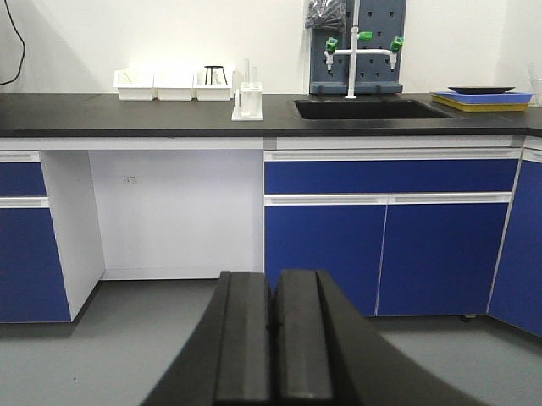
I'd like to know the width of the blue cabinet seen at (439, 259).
37.8 cm
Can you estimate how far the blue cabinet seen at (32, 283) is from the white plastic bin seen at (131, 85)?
81.9 cm
